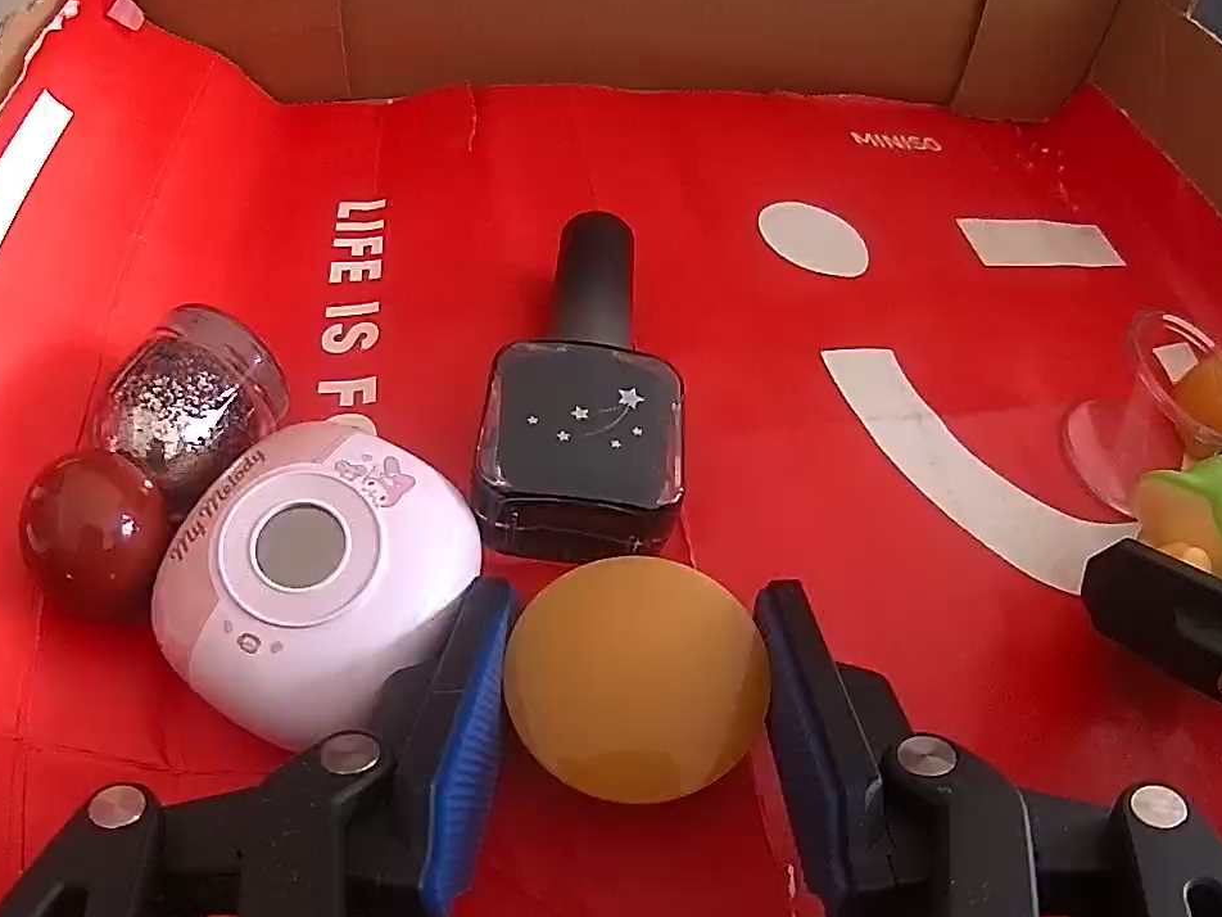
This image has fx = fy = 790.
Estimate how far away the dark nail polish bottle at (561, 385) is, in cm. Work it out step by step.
Real size ≈ 3.3 cm
Edges: (489, 381), (684, 394)
Size in pixels = √((684 - 489)² + (394 - 381)²) = 195 px
Distance = focal length · real size / size in pixels = 790 · 3.3 / 195 = 13.4 cm
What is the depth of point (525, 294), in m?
0.178
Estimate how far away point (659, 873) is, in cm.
10.3
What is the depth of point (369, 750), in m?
0.077
